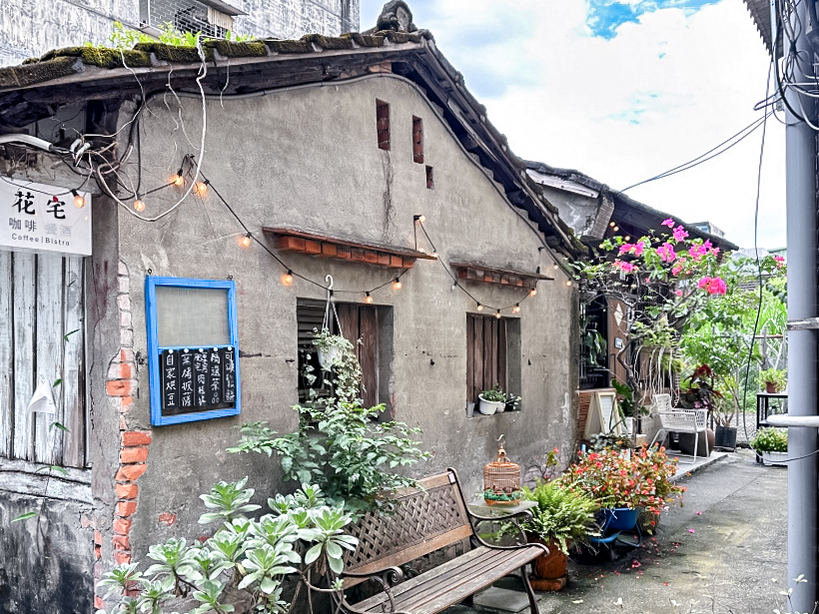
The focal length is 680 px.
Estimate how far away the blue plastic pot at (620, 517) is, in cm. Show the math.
Edges: (602, 511), (638, 511)
True span ~ 36.9 cm
Apparent span = 638 - 602 = 36 px
Distance from the camera = focal length * true span / apparent span = 680 * 36.9 / 36 = 697.0 cm
